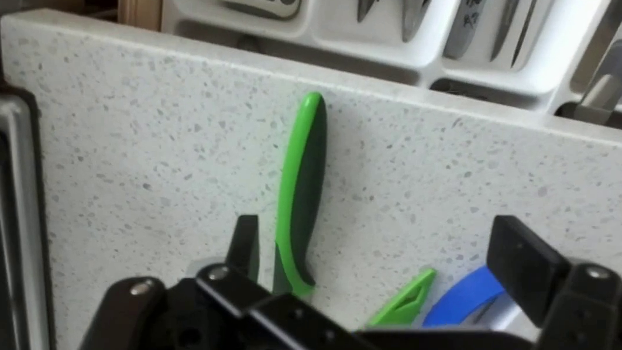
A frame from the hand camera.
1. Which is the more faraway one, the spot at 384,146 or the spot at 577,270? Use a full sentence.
Between the spot at 384,146 and the spot at 577,270, the more distant from the lens is the spot at 384,146.
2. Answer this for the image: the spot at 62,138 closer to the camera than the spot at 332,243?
yes
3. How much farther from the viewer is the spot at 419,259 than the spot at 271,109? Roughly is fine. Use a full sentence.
The additional distance from the camera to the spot at 419,259, beyond the spot at 271,109, is 40 millimeters.
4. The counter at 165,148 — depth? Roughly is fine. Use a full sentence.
Relative to the camera, the counter at 165,148 sits at a depth of 207 millimeters.
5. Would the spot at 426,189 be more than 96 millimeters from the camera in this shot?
yes
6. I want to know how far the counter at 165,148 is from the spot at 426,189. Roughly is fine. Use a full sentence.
The 3D distance between the counter at 165,148 and the spot at 426,189 comes to 133 millimeters.
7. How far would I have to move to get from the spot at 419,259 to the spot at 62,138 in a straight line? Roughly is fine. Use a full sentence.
The distance separating the spot at 419,259 and the spot at 62,138 is roughly 196 millimeters.
